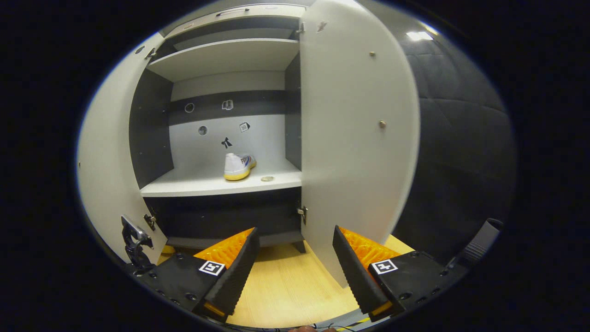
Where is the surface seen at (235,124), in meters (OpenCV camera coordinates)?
(-0.235, -0.202, 0.519)

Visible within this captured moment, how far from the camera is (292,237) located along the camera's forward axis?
393 mm

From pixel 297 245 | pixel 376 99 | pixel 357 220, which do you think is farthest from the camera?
pixel 297 245

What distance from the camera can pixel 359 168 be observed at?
16.2cm

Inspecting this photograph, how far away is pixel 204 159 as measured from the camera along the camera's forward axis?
517mm

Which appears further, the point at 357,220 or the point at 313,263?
the point at 313,263

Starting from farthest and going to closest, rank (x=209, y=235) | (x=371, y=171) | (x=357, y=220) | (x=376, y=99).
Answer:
1. (x=209, y=235)
2. (x=357, y=220)
3. (x=371, y=171)
4. (x=376, y=99)

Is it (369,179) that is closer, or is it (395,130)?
(395,130)

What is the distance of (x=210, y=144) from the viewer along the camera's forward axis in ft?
1.671

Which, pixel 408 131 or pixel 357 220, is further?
pixel 357 220

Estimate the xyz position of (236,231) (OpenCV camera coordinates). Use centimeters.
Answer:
(-18.9, 22.5, 40.2)

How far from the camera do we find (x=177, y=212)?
415mm

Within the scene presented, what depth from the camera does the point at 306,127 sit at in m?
0.297

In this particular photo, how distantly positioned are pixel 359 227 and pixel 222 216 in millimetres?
480

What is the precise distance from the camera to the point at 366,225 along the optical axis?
6.01 inches

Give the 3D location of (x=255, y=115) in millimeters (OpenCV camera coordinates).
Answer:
(-160, -241, 532)

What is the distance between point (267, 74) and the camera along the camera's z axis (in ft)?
1.588

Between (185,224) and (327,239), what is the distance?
474 mm

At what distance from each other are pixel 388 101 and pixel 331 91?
0.363ft

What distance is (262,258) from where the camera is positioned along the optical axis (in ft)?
1.347

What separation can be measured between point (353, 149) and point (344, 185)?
0.060 m

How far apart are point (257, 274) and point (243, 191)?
0.316m

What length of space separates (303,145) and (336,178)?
14.6cm
